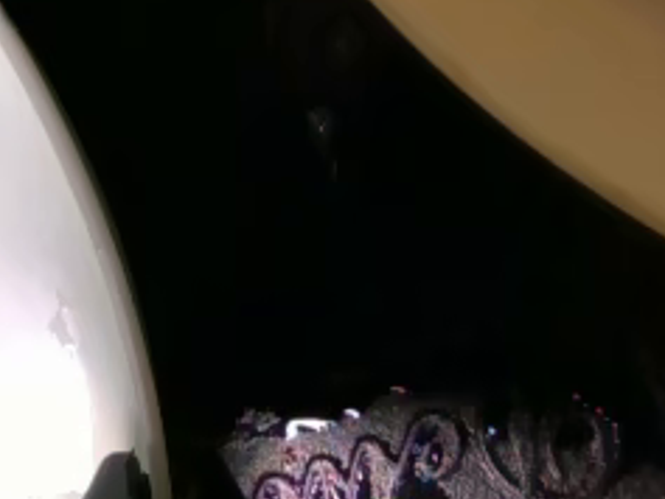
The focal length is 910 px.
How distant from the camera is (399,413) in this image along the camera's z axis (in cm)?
10.7

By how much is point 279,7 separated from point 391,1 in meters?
0.017

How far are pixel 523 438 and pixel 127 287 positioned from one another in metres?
0.046

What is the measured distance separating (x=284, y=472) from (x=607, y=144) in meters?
0.052

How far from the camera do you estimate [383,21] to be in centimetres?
9.4

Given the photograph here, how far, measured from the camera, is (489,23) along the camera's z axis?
84 mm

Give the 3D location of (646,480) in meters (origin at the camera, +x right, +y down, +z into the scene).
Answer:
(0.032, 0.024, 0.105)

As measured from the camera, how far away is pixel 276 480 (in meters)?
0.111

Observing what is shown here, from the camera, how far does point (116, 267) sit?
98mm

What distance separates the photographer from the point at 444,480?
108 millimetres

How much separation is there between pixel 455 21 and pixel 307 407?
48mm

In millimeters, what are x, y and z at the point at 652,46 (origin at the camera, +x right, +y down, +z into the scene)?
(27, -18, 84)

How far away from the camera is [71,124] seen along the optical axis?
0.100 metres

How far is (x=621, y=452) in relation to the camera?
0.105 meters

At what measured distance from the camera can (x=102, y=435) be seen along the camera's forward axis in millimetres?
102

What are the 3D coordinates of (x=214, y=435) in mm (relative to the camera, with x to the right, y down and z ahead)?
(-15, 22, 110)
